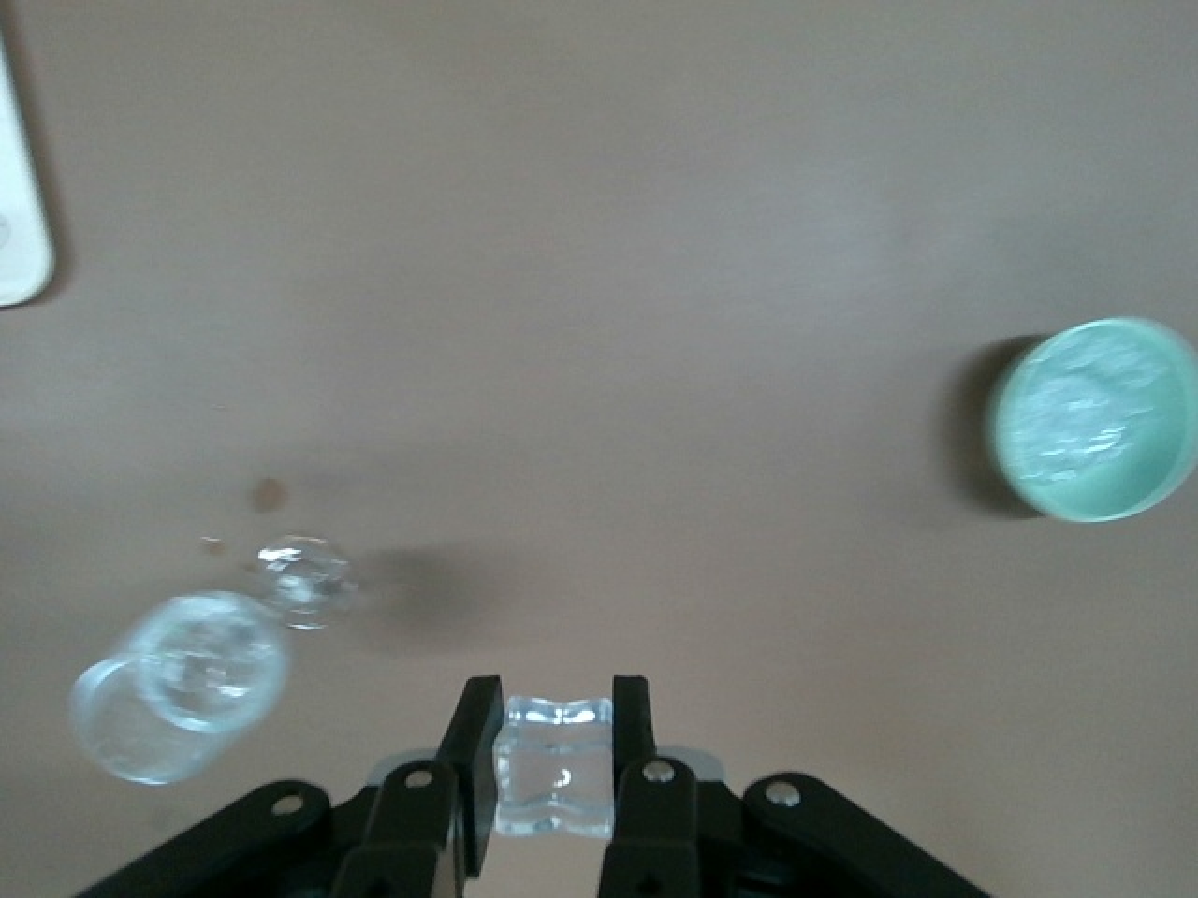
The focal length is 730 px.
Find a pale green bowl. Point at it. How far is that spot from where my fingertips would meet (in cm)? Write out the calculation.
Where the fingertips would meet: at (555, 715), depth ~ 16.4 cm
Pale green bowl: at (1095, 406), depth ~ 49.7 cm
Ahead = object depth - fingertip depth = 49.7 - 16.4 = 33.3 cm
Right of the fingertips ~ 35.2 cm
Down from the fingertips ~ -9.1 cm
Distance = sqrt(ahead**2 + right**2 + down**2) = sqrt(33.3**2 + 35.2**2 + (-9.1)**2) = 49.3 cm
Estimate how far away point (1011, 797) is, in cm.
57.1
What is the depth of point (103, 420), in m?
0.50
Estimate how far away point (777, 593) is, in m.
0.54
